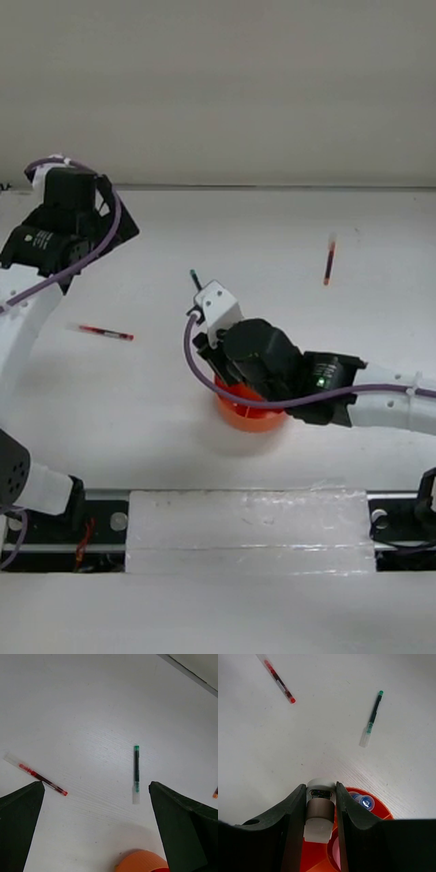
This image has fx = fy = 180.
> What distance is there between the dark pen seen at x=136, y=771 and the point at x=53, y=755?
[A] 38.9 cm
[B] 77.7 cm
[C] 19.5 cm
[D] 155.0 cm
[C] 19.5 cm
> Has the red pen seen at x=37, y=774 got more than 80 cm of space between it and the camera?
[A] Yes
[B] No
[B] No
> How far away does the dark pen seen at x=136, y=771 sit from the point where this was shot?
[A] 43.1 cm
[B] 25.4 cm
[A] 43.1 cm
